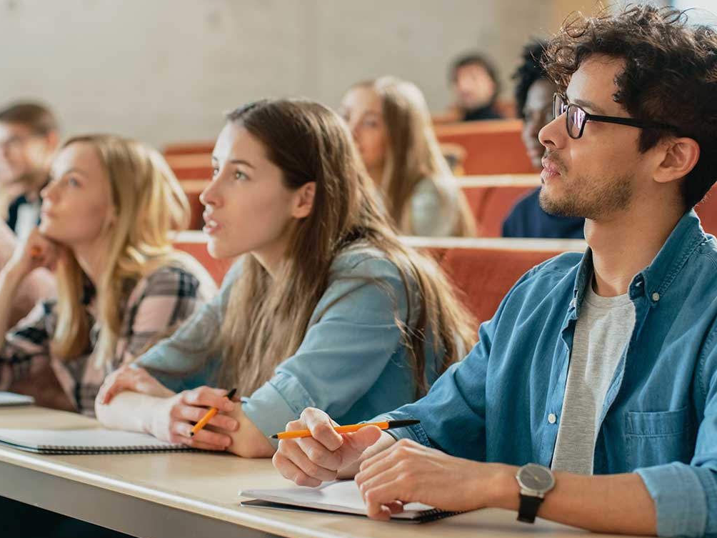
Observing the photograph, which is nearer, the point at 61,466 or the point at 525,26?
the point at 61,466

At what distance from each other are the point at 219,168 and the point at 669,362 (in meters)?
0.96

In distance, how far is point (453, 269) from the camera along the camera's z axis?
217cm

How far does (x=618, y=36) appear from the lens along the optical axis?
1.39 meters

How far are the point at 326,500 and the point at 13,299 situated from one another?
4.80 feet

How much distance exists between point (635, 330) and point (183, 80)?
5859 millimetres

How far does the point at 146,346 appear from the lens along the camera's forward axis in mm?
2245

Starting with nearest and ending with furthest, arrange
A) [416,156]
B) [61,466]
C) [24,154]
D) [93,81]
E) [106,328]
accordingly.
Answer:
[61,466]
[106,328]
[416,156]
[24,154]
[93,81]

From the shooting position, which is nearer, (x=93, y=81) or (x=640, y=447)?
(x=640, y=447)

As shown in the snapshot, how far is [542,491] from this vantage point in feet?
3.77

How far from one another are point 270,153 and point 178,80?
200 inches

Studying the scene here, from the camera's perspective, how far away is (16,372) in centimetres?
259

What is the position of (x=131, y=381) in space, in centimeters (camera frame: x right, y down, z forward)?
(-38, 19, 197)

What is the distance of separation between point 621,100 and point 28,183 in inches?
151

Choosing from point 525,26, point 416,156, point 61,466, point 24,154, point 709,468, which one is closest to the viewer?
point 709,468

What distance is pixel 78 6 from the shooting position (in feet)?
21.0

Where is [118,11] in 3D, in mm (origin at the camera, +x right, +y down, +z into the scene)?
(-1342, -1436, 6553)

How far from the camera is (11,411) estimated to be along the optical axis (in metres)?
2.16

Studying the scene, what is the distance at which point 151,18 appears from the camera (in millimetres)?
6700

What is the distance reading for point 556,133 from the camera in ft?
4.56

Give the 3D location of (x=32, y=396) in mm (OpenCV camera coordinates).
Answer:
(-730, 286, 2626)

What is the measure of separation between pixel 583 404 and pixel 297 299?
0.67 m

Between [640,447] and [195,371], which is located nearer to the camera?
[640,447]
